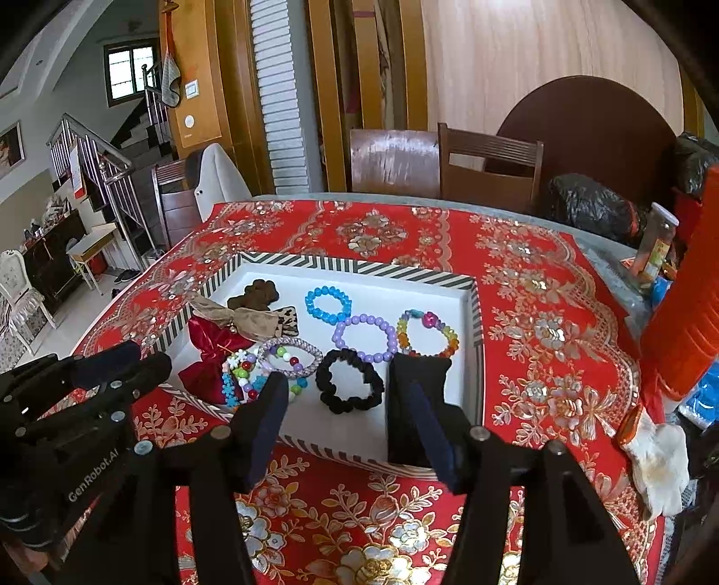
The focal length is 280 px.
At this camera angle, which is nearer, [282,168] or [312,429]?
[312,429]

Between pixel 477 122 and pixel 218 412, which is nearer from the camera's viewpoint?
pixel 218 412

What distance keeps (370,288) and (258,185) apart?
3.571 feet

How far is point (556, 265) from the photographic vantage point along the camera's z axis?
1.222ft

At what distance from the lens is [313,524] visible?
156 mm

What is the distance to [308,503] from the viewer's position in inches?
6.68

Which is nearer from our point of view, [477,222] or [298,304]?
[298,304]

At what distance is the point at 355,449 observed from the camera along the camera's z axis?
7.94 inches

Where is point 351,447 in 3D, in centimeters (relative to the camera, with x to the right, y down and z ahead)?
(0.3, 11.3, 20.2)

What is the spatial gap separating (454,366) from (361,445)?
119 millimetres

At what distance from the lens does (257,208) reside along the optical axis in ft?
1.991

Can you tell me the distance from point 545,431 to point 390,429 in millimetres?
150

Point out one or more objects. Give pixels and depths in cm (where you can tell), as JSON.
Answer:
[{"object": "blue bead bracelet", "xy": [327, 305]}, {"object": "black fabric scrunchie", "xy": [349, 380], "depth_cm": 25.2}, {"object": "rainbow bead bracelet", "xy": [427, 333]}, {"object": "purple bead bracelet", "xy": [365, 338]}, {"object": "black velvet block", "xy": [401, 417], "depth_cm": 19.8}]

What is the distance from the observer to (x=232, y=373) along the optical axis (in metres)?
0.248

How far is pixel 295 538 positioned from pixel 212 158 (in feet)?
3.597

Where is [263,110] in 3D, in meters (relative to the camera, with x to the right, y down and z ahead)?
(-0.366, -0.861, 0.938)

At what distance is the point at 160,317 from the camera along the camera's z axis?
345 millimetres

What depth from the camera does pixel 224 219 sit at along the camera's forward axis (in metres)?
0.605
